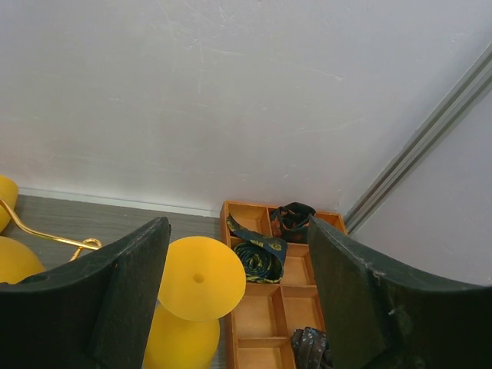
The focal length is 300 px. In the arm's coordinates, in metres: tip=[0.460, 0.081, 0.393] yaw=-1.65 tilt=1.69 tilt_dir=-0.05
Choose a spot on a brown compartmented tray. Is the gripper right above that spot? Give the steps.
Brown compartmented tray: at (260, 326)
Where the gripper would land: (200, 315)
Offset right in the picture ≈ 0.133 m
Offset up in the picture ≈ 0.107 m (as if seen from straight overhead; perspective puts the point's pixel below the landing spot)
Picture right, in the arm's axes = (cos(yaw), sin(yaw)) = (cos(-1.65), sin(-1.65)) = (-0.079, -0.997)
Picture up, in the arm's axes = (-sin(yaw), cos(yaw)) = (0.997, -0.079)
Move = offset right · picture right + offset up · picture up = 0.133 · (-0.079, -0.997) + 0.107 · (0.997, -0.079) = (0.096, -0.141) m
Target = tip + move = (0.460, 0.081) + (0.096, -0.141) = (0.556, -0.060) m
Length of the move = √(0.096² + (-0.141)²) = 0.171 m
Lined up (within 0.02 m)? 0.171 ≥ 0.02, so no
